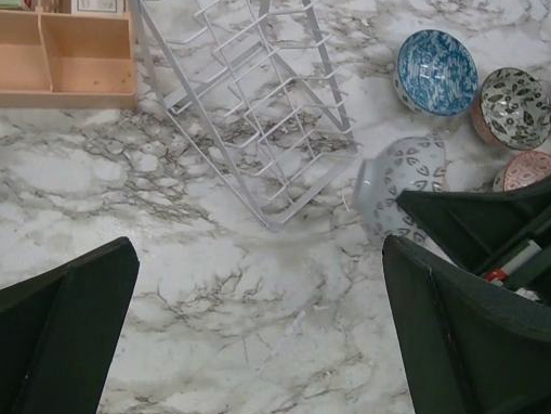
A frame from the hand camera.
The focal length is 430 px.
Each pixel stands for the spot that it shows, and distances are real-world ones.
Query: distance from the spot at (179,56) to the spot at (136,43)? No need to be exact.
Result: Around 51 mm.
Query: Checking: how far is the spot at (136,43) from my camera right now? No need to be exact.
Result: It's about 503 mm away.
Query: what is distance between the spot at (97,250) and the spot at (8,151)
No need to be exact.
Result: Around 407 mm, point to point.
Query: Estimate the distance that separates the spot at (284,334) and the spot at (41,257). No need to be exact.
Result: They're about 279 mm apart.
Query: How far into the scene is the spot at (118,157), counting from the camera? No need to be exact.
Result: The spot at (118,157) sits about 481 mm away.
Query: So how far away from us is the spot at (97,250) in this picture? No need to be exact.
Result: Maybe 130 mm.
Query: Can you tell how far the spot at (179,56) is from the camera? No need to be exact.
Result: I'd estimate 514 mm.
